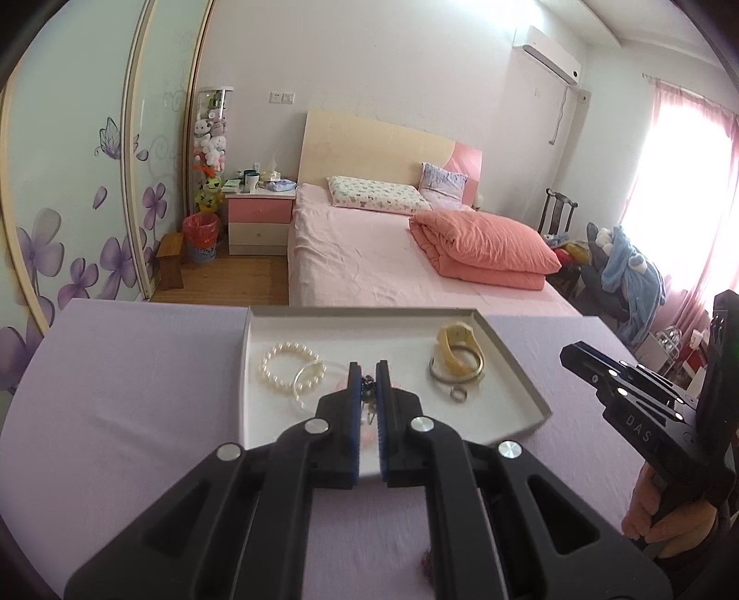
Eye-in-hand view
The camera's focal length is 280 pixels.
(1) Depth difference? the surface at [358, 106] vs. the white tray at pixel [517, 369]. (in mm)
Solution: 1393
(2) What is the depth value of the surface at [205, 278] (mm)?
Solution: 1553
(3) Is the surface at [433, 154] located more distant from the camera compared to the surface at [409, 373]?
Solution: Yes.
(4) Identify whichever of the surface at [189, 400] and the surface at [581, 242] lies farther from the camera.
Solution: surface at [581, 242]
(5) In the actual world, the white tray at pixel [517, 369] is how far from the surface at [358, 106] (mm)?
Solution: 2076
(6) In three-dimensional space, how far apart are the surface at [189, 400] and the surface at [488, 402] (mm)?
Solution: 339
